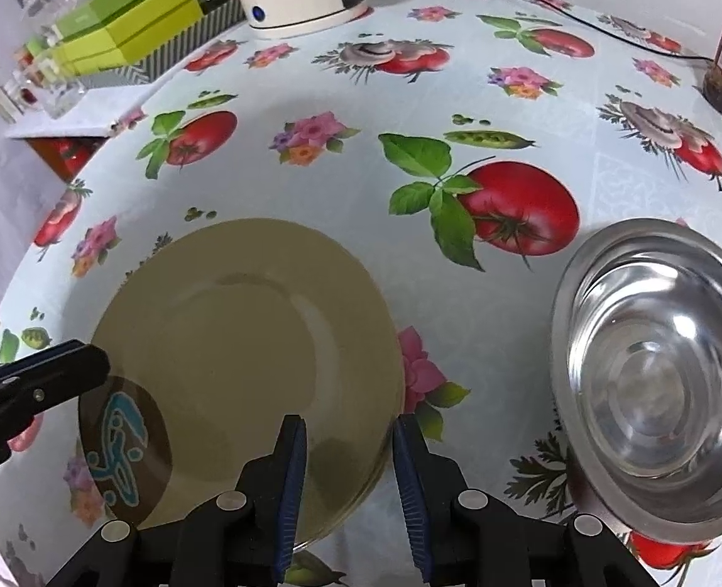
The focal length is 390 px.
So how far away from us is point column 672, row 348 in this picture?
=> 14.1 cm.
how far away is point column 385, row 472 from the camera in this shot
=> 14.1 cm.
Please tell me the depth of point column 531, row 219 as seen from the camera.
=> 18.7 cm.
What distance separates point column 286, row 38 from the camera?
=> 35.7 cm.
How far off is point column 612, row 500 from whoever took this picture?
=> 8.8 cm.
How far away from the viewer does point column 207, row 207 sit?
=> 23.4 cm.
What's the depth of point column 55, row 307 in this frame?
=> 22.6 cm.
